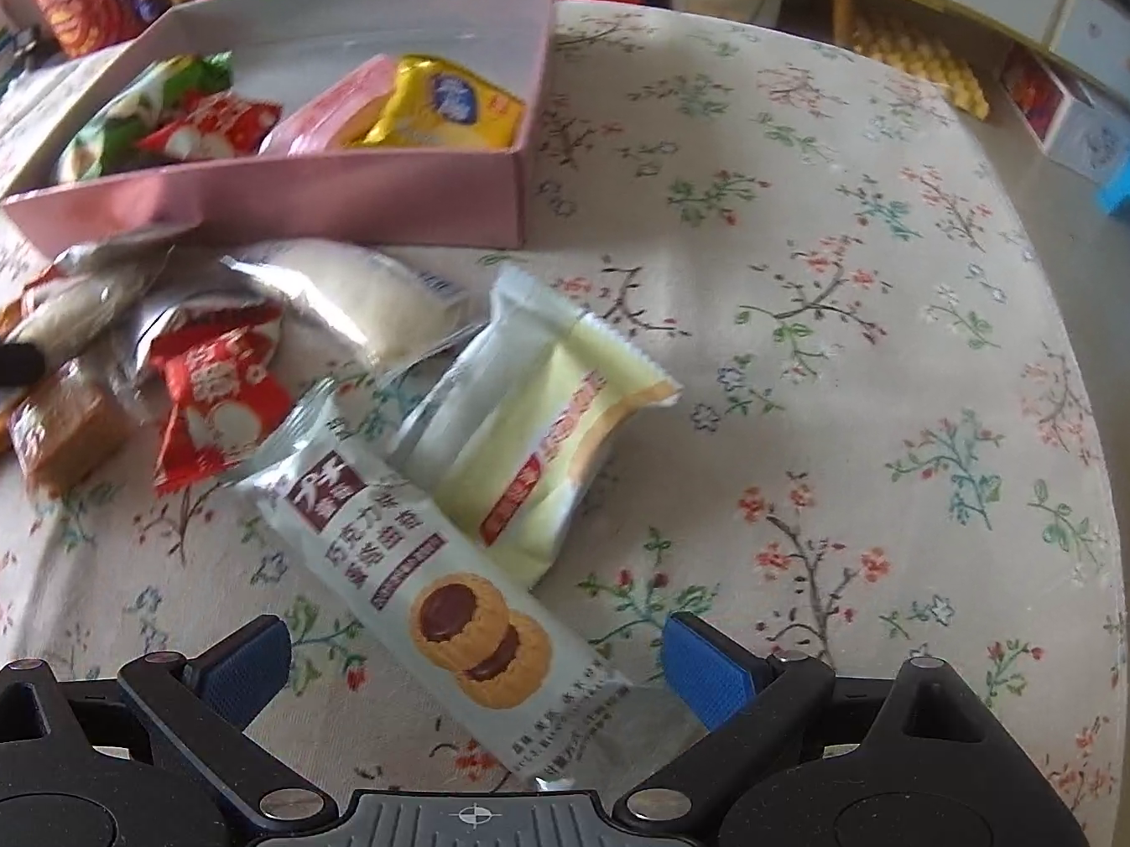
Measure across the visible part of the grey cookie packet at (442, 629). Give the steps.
Physical span ≈ 3.3 cm
Opposite edges: (408, 667), (499, 568)
Span in pixels = √((499 − 408)² + (667 − 568)²) = 134 px
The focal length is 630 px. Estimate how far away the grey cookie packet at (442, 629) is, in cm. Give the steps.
Depth = focal length × physical span / span in pixels = 630 × 3.3 / 134 = 15.5 cm
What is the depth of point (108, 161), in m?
0.223
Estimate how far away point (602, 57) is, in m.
0.286
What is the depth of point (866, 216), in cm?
22.3
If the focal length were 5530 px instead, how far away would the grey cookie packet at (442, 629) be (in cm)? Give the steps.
Depth = focal length × physical span / span in pixels = 5530 × 3.3 / 134 = 136.2 cm
